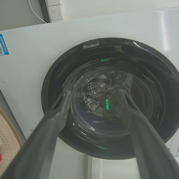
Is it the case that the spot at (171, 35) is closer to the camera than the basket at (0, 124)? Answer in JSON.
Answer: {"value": true}
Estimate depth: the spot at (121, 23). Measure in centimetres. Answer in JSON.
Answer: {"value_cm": 33.4}
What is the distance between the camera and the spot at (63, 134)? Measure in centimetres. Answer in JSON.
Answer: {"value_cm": 52.7}
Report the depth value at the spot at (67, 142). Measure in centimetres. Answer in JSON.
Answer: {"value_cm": 53.8}
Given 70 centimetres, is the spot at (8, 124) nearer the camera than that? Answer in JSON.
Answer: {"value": true}
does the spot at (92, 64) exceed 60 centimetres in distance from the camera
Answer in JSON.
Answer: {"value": false}
